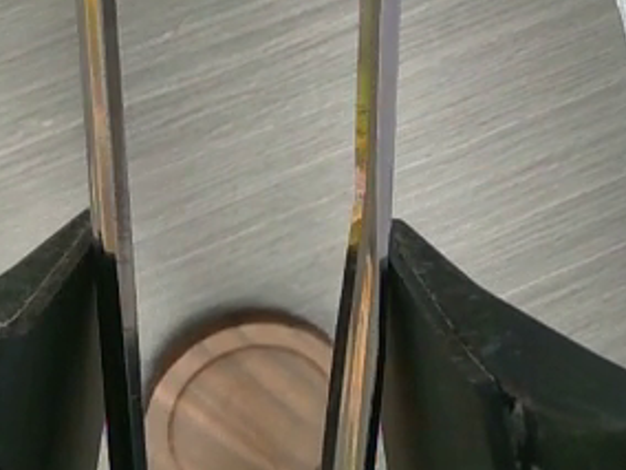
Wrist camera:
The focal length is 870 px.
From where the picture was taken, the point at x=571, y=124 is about 37.1 centimetres away.
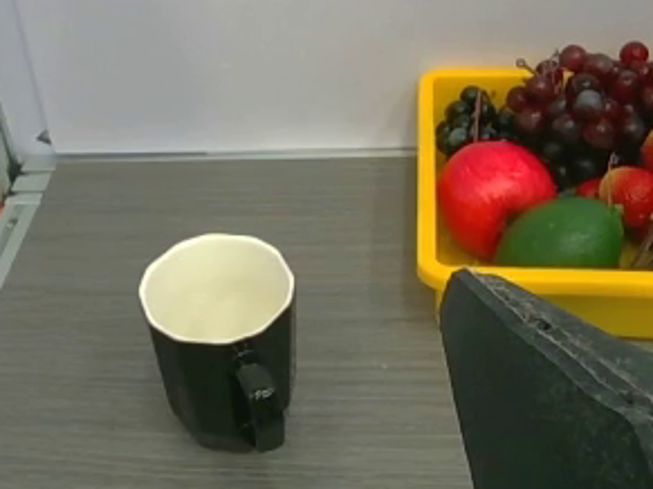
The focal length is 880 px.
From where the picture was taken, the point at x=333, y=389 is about 55.6 centimetres away.
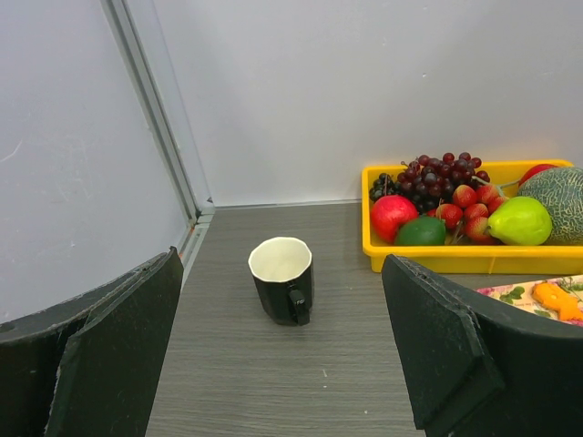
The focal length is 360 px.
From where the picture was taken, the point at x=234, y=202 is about 78.9 centimetres away.
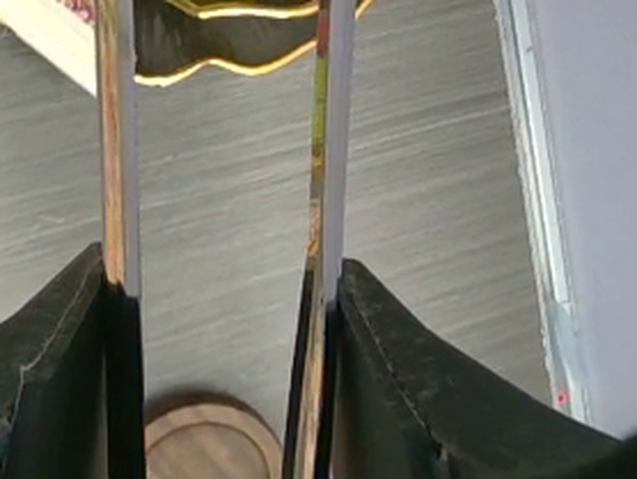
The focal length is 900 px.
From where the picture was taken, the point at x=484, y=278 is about 48.7 centimetres away.
